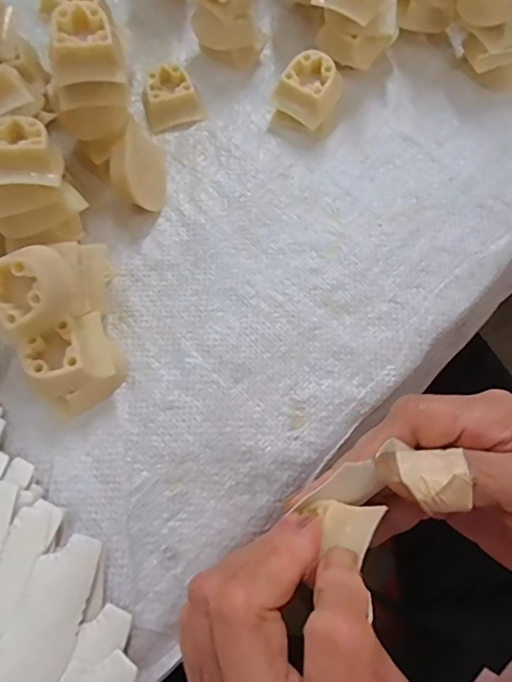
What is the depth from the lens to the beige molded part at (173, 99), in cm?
33.8
